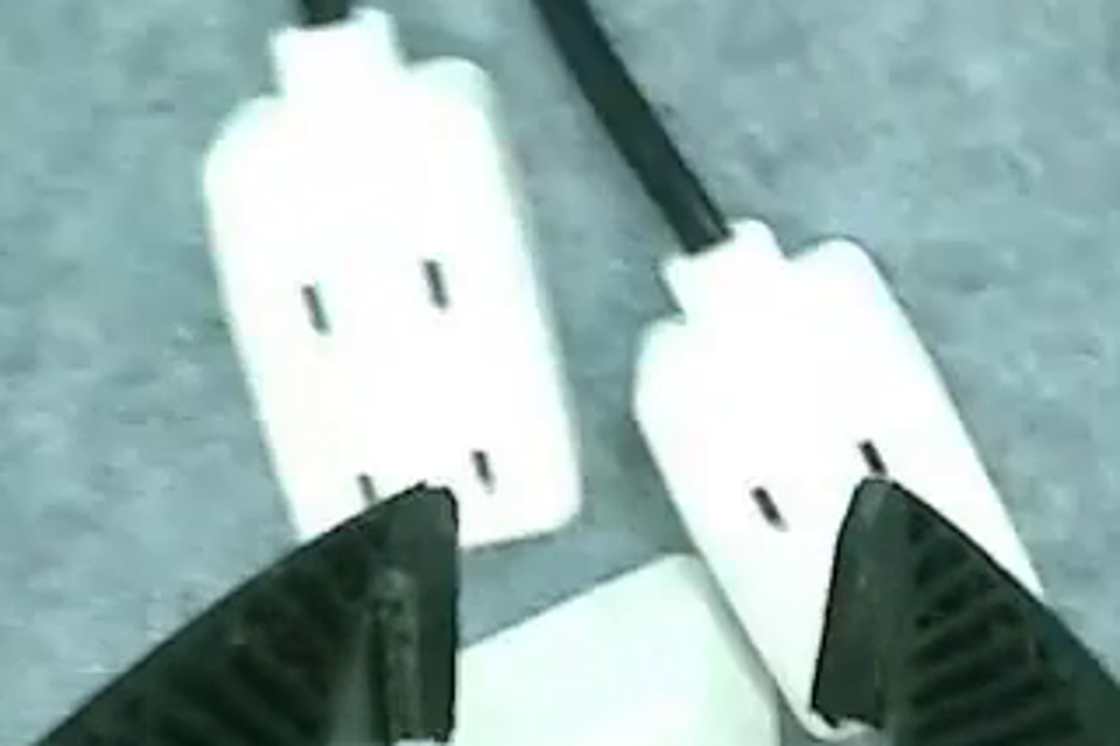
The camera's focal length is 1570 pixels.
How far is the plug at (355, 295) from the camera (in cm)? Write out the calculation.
Actual size: about 3.1 cm
Edges: (231, 327), (533, 251)
Size in the image = sqrt((533 - 231)^2 + (327 - 251)^2) = 311 px
Depth = focal length * actual size / size in the image = 1570 * 3.1 / 311 = 15.6 cm
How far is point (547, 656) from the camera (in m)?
0.177
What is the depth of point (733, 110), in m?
0.165
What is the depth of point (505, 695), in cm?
17.5
